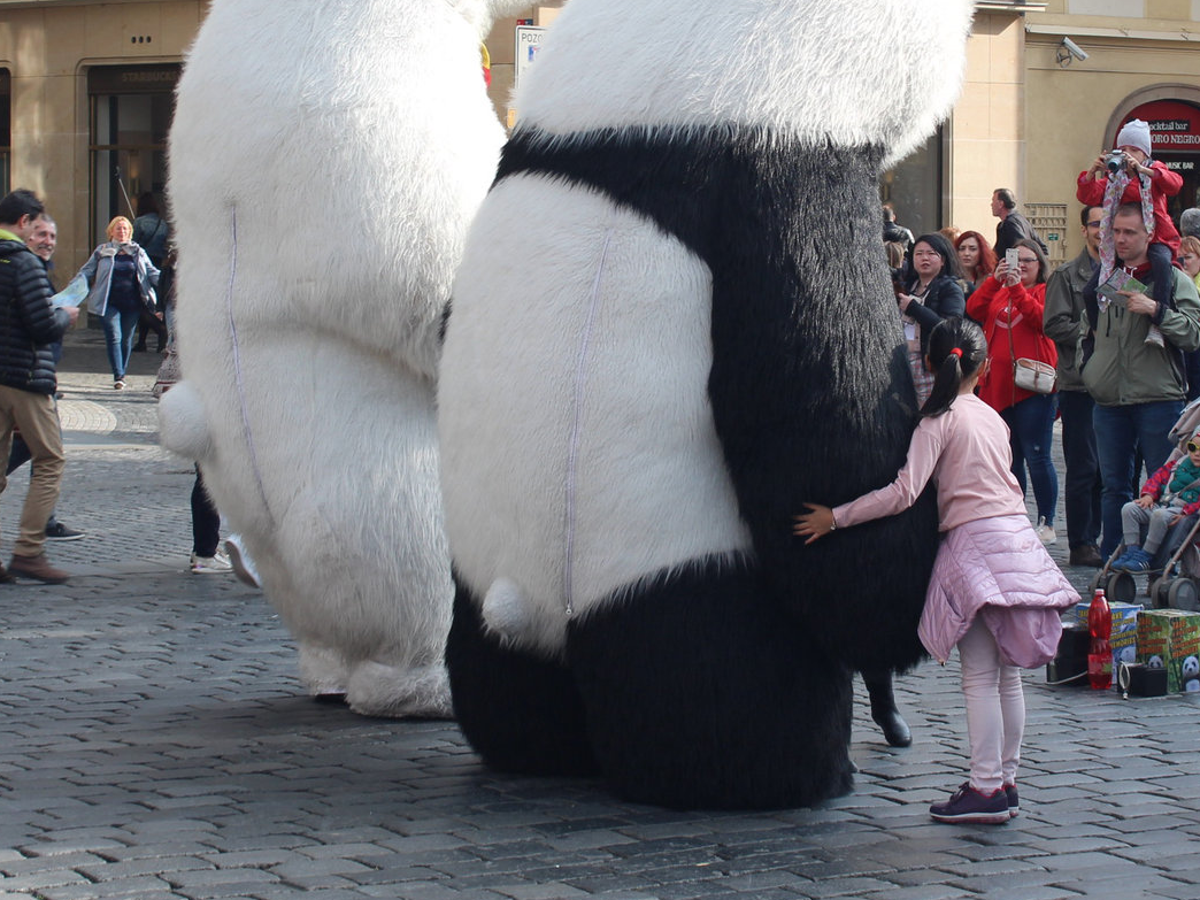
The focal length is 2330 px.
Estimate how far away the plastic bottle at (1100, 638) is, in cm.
768.4
